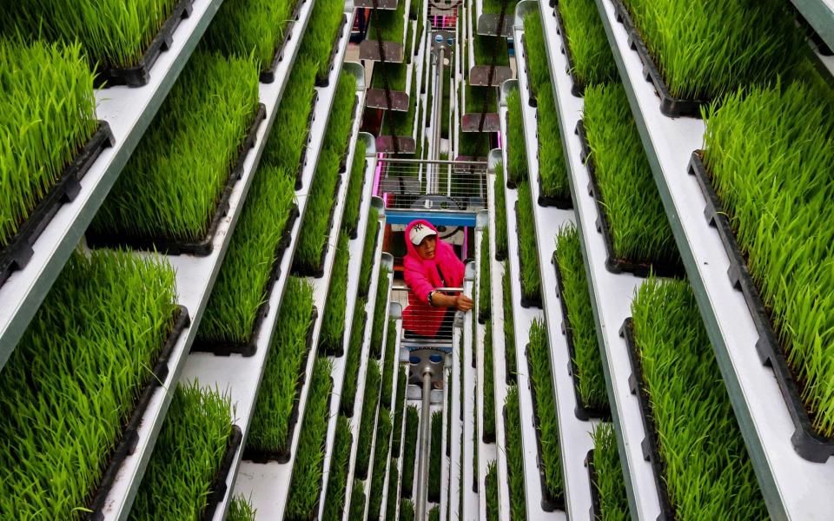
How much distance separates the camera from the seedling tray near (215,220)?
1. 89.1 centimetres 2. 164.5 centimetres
2
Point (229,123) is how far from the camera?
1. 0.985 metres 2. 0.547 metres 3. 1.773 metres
3
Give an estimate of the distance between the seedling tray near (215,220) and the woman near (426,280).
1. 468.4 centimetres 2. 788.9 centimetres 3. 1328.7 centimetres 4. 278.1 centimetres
4
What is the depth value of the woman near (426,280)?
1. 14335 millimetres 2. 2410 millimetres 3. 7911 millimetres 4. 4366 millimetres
4
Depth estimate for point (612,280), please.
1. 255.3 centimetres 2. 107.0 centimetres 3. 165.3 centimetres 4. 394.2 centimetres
3
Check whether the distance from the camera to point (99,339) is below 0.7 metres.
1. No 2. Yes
1
